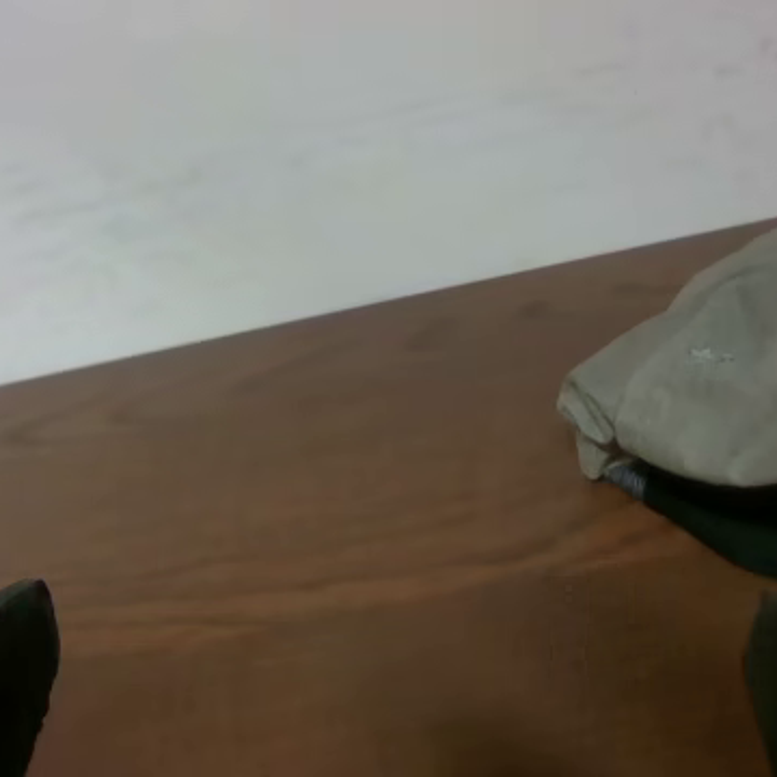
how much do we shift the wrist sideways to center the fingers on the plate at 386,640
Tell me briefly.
I don't see any plate in this image.
Give me the side offset to the grey garment at 775,378, measured from the fingertips. Tell me briefly.
Maybe 0.128 m right.
